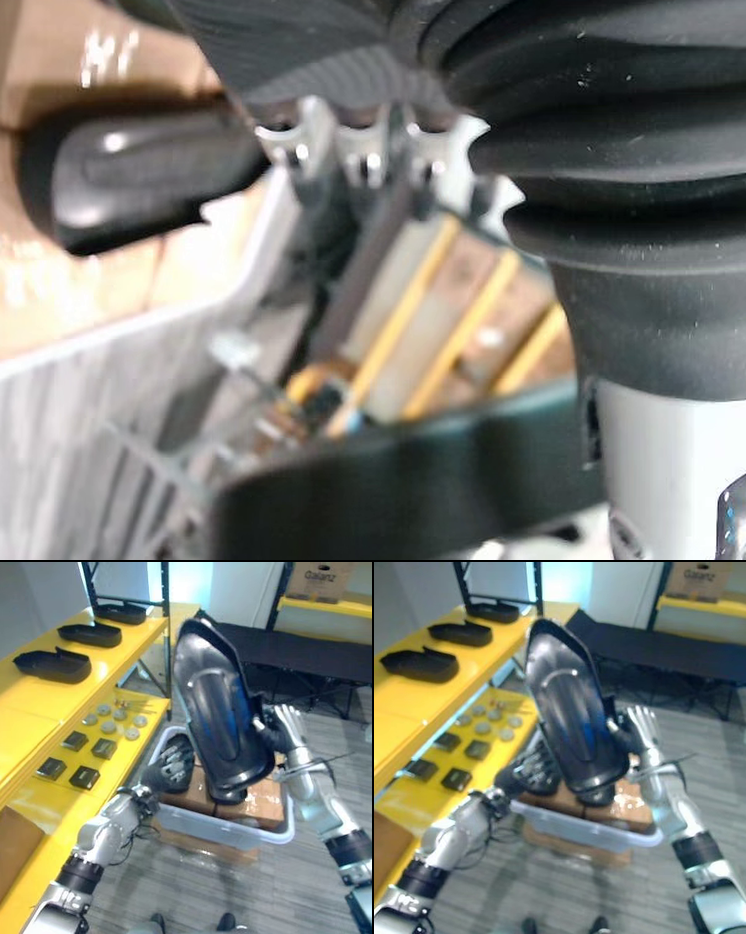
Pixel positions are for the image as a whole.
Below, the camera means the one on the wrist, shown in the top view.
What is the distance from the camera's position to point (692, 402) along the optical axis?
0.062 m

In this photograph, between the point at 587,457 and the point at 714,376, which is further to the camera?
the point at 587,457

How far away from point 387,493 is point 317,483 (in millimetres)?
27

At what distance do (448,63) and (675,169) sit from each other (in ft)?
0.138

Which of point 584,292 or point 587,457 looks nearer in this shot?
point 584,292

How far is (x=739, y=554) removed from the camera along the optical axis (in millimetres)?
77

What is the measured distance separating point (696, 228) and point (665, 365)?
1.00 inches

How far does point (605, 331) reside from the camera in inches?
2.70

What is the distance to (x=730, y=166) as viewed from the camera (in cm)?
4.8

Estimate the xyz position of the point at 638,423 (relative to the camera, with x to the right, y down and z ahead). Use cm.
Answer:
(5.2, 2.8, 7.1)

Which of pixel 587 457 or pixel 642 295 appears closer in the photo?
pixel 642 295

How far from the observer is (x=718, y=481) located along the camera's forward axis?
0.208ft

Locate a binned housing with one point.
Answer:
(125, 188)

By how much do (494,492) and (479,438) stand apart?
0.021m

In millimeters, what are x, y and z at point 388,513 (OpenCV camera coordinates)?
(6, 87, 136)

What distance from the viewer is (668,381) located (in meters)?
0.063

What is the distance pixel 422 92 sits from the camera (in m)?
0.103

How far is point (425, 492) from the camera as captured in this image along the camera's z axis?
14.3cm
